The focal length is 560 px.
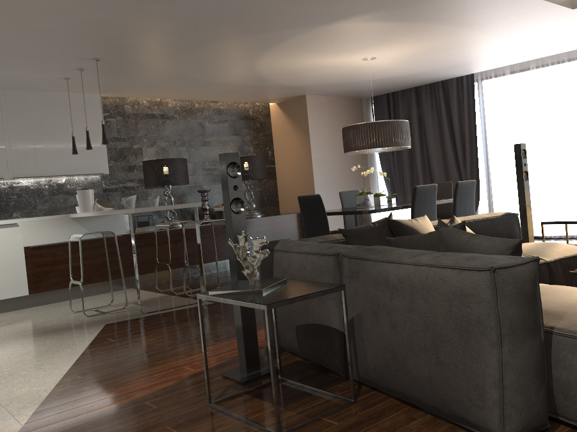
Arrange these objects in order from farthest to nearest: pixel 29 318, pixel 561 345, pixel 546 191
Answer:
pixel 546 191, pixel 29 318, pixel 561 345

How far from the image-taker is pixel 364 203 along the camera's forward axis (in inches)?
250

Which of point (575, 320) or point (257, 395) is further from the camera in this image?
point (257, 395)

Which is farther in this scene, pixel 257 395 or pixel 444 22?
pixel 444 22

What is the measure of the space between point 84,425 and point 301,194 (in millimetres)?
6432

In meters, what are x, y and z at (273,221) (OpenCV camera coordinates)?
(-0.22, 0.09, 8.57)

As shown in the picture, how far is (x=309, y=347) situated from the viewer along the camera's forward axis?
10.7 feet

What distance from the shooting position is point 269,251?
12.1 feet

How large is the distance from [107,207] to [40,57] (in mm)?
2160

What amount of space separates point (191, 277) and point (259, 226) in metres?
1.28

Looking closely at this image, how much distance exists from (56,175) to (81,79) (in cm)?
128

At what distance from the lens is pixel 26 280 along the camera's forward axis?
656 centimetres

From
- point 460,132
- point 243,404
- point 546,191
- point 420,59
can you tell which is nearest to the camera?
point 243,404

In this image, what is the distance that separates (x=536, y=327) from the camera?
2050 mm

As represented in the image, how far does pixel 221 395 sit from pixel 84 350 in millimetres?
1755

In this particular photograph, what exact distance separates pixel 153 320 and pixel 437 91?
583 cm

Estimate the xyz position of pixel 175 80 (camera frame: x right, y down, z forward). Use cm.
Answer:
(-137, -165, 700)

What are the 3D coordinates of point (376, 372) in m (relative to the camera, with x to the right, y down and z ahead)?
(0.42, 0.74, 2.66)

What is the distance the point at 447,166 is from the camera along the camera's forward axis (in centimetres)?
871

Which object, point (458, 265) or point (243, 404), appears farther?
point (243, 404)

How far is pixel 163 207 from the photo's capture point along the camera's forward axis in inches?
215

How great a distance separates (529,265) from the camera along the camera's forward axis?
6.75 feet

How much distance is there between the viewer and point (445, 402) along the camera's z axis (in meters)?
2.25
